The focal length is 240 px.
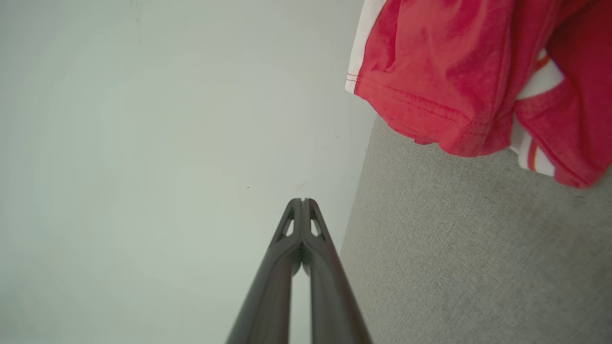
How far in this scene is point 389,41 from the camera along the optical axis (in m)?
0.151

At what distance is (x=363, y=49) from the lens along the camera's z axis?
16.9 cm

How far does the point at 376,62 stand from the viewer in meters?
0.159

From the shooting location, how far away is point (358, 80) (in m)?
0.176

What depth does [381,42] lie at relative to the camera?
15.4 cm

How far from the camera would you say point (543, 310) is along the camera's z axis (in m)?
0.123

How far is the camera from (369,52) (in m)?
0.164
